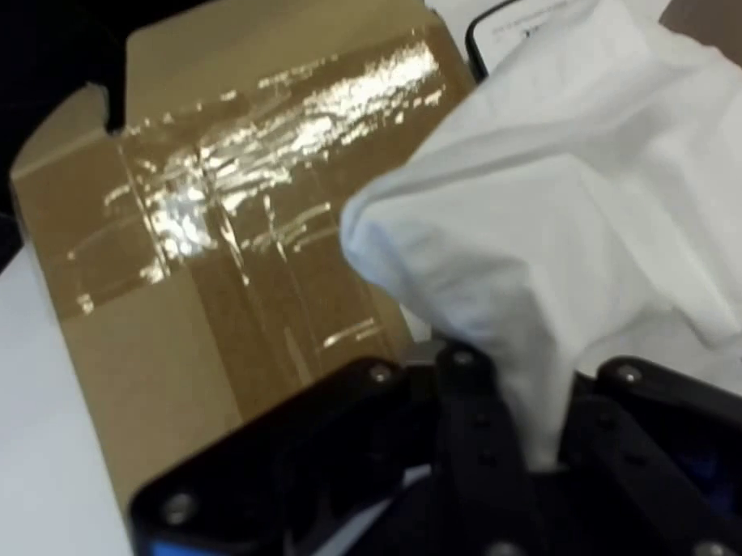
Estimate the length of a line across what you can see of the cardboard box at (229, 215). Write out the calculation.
Physical size ~ 15.6 cm
Edges: (56, 311), (473, 82)
Size in pixels = sqrt((473 - 56)**2 + (311 - 82)**2) = 476 px
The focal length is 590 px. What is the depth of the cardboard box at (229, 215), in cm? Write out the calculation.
Depth = focal length * physical size / size in pixels = 590 * 15.6 / 476 = 19.3 cm
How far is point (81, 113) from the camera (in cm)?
20.2
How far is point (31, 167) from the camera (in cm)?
19.7
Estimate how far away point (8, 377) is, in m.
0.264
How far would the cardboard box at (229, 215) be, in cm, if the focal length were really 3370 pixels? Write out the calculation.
Depth = focal length * physical size / size in pixels = 3370 * 15.6 / 476 = 110.4 cm
